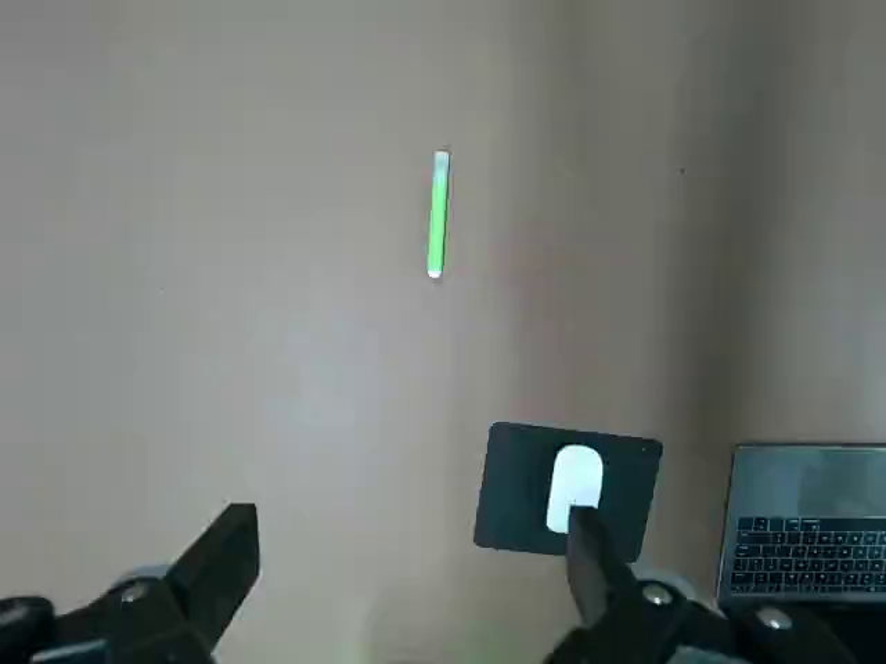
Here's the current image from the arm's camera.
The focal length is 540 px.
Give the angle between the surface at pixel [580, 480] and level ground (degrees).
0
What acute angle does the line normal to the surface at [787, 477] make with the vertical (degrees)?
0
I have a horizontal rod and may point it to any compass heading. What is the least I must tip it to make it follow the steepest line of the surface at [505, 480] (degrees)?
0
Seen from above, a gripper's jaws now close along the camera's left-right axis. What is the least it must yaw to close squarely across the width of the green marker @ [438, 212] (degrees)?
4
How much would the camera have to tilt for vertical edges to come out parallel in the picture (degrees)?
80
